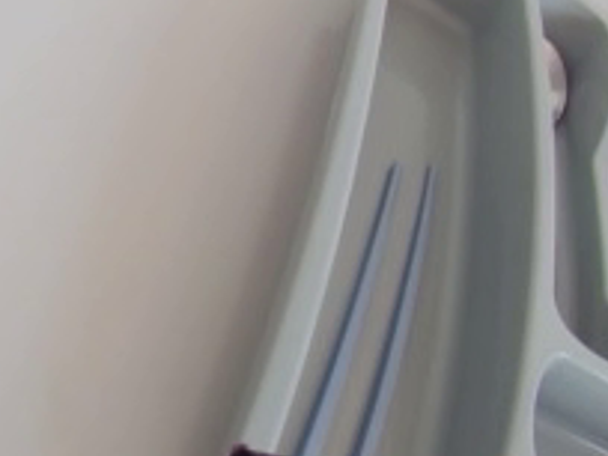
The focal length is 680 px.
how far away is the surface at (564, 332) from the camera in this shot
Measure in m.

0.227 metres

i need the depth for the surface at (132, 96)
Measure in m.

0.267 metres

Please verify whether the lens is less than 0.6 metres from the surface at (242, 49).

yes

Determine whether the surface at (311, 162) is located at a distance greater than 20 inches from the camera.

no

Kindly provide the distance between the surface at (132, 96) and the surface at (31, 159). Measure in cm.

5.4 centimetres

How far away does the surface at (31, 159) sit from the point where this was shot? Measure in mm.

233 millimetres

